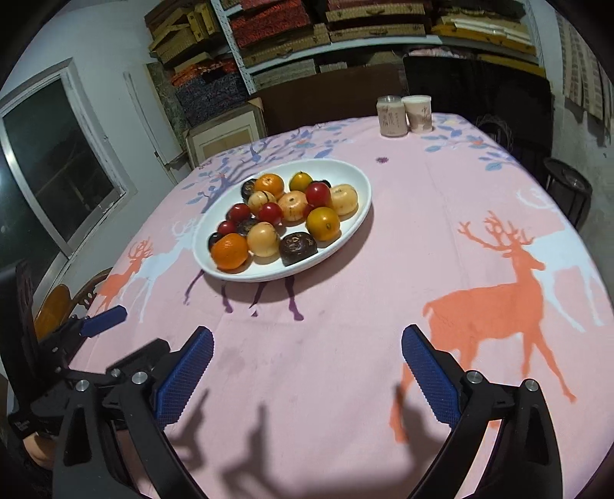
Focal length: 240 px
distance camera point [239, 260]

26.6 centimeters.

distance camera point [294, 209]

29.9 centimeters.

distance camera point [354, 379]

16.9 centimeters.

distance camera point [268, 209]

28.2 centimeters.

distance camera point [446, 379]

6.6 centimeters.

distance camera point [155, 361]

12.6 centimeters.

